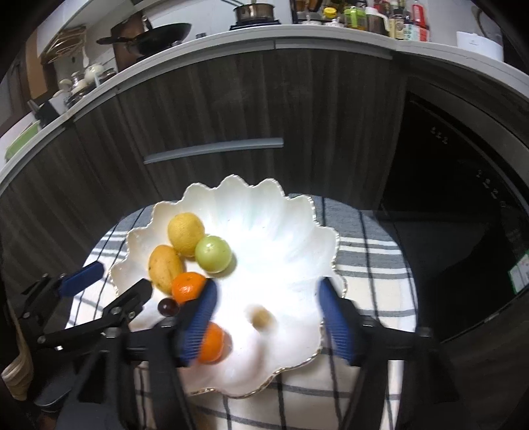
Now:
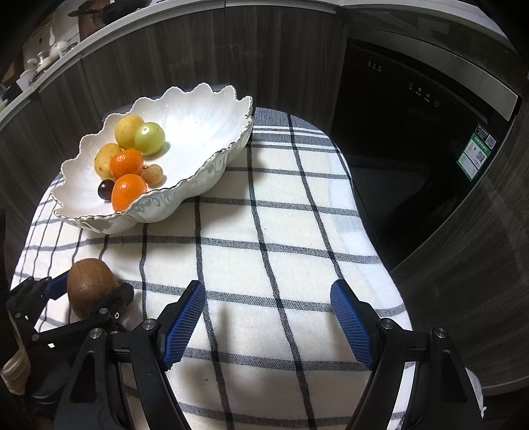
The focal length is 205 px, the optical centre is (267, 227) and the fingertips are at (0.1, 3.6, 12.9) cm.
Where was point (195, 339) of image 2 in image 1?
out of view
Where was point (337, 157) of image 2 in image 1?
[408, 285]
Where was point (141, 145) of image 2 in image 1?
[204, 264]
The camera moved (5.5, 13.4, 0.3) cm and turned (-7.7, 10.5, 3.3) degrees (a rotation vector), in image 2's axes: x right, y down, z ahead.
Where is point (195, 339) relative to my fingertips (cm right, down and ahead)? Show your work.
In image 1: out of view, so can't triangulate
Depth ≈ 13.5 cm
Right of the camera ≈ -5.6 cm
Down from the camera ≈ 8.7 cm
From the fingertips = (right, down, depth) - fingertips = (-5.6, 8.7, 13.5) - (0.1, 3.6, 12.9) = (-5.7, 5.1, 0.6) cm
Would closing now pinch that exact spot? no
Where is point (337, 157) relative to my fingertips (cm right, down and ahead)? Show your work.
In image 1: (408, 285)
Lens distortion: too large to triangulate
Depth ≈ 26.1 cm
Right of the camera ≈ 9.6 cm
Down from the camera ≈ -9.7 cm
From the fingertips = (right, down, depth) - fingertips = (9.6, -9.7, 26.1) - (0.1, 3.6, 12.9) = (9.5, -13.3, 13.2) cm
Would closing now pinch that exact spot? no
